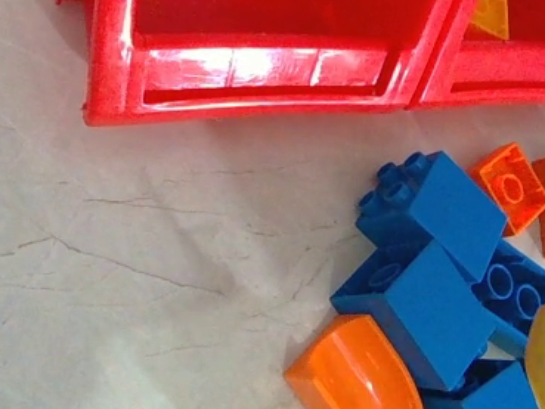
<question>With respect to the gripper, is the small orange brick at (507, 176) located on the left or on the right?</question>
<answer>right</answer>
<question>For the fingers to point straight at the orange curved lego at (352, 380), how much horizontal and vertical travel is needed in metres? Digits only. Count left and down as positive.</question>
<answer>[-0.040, +0.090]</answer>
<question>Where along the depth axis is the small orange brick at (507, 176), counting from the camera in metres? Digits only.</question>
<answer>0.256</answer>
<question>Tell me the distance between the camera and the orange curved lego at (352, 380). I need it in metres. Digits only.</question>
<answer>0.192</answer>
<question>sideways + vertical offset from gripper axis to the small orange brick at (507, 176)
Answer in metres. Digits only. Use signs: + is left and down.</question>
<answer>[-0.122, +0.062]</answer>
